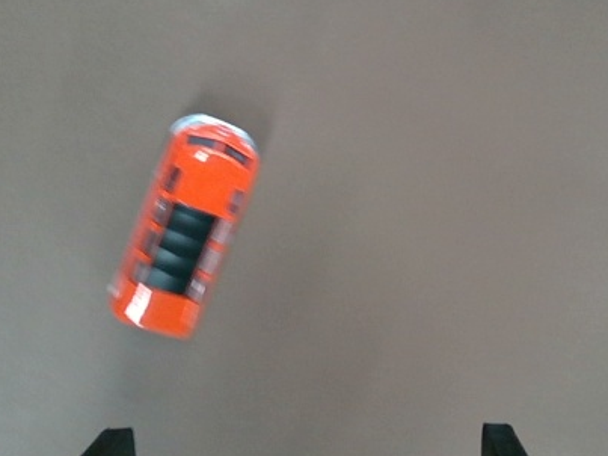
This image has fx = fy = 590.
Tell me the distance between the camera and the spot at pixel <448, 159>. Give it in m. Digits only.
0.388
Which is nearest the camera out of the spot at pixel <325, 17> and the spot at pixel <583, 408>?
spot at pixel <325, 17>
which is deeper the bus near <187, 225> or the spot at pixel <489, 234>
spot at pixel <489, 234>
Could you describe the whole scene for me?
An orange toy vehicle, shaped like a bus or van, sits at a slant on the left side of a plain grey-brown surface. It has a dark ridged section, and the image is slightly blurry. Two dark gripper tips poke in at the bottom, and the rest of the surface is empty.
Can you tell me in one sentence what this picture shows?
A small orange toy vehicle with a dark ridged section lies on a plain grey-brown surface, with two dark gripper tips at the bottom edge.
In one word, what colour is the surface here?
Grey
